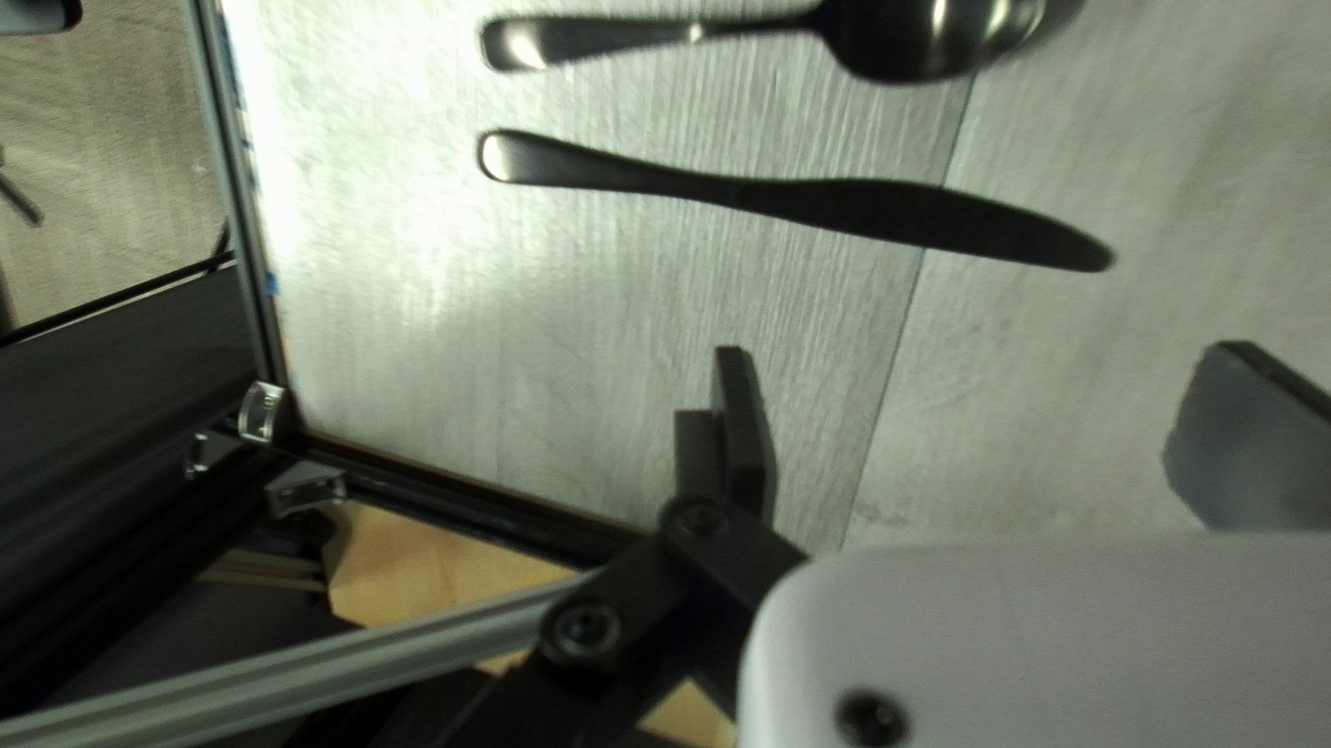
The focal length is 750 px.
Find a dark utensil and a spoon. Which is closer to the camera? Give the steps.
Dark utensil: at (894, 211), depth ≈ 26.9 cm
Spoon: at (898, 40), depth ≈ 22.7 cm
Comparison: 22.7 < 26.9
Answer: spoon
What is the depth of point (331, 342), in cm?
39.8
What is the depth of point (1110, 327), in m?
0.265
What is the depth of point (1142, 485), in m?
0.289
